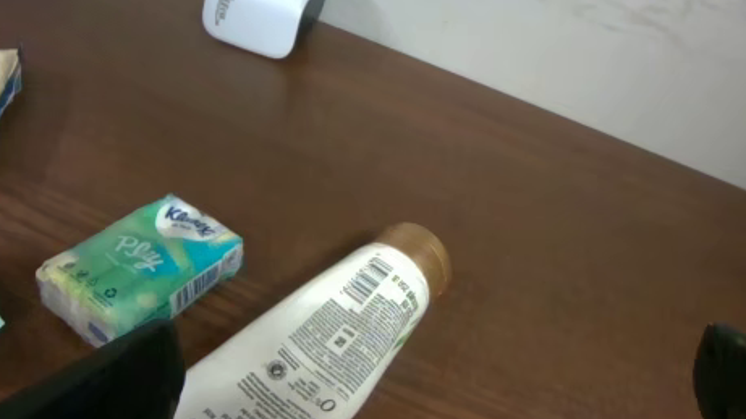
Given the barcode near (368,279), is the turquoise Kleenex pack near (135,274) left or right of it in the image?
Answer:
left
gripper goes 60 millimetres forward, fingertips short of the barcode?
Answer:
yes
